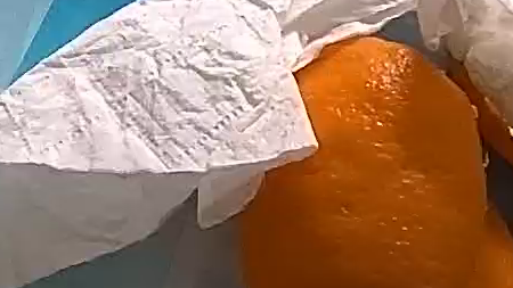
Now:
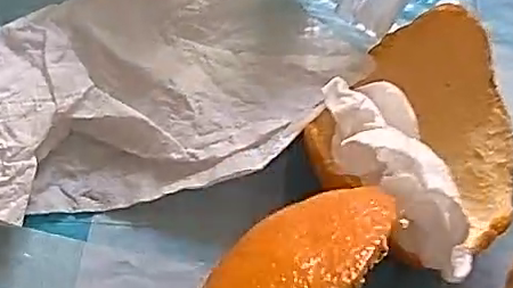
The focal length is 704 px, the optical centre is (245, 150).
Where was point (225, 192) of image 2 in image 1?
hidden
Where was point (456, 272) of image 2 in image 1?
moved
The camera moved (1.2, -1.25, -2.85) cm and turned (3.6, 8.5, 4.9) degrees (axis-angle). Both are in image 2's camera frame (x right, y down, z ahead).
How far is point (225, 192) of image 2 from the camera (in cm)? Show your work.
Match in image 1: hidden, so can't triangulate
Depth by eye ≈ 21.4 cm
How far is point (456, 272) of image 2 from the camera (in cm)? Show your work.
Match in image 1: it moved, so can't triangulate
Depth by eye ≈ 18.2 cm
